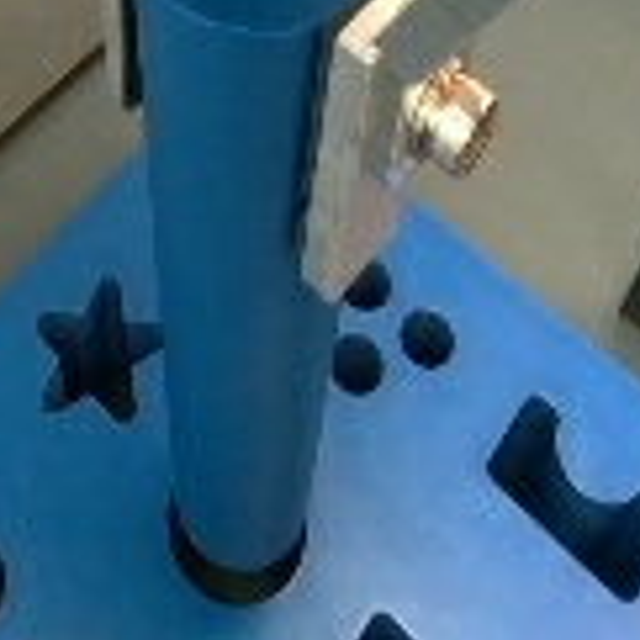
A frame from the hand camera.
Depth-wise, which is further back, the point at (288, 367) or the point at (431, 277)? point at (431, 277)
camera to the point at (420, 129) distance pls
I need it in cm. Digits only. 12.1
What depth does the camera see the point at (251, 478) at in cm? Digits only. 19.2
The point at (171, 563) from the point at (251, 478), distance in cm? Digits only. 6.8
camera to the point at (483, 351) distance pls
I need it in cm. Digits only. 29.6
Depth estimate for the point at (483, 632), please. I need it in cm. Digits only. 25.1
